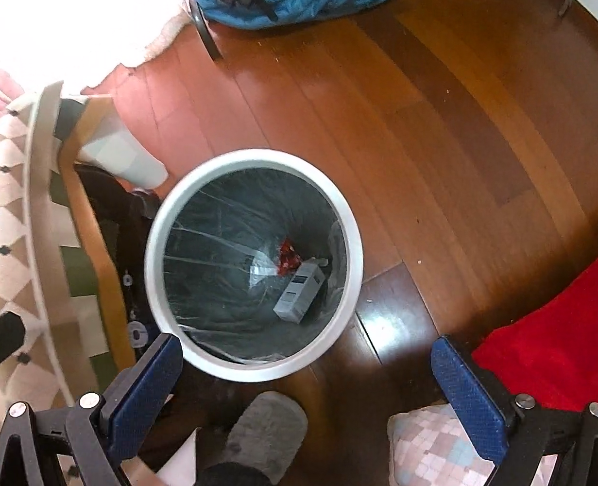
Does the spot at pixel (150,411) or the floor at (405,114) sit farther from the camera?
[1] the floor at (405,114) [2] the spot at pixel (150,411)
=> 1
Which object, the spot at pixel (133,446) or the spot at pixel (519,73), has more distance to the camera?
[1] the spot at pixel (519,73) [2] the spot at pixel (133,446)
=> 1
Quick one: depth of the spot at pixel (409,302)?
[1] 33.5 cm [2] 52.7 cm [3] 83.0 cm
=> 2
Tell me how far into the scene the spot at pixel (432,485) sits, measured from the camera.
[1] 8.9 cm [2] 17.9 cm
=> 2
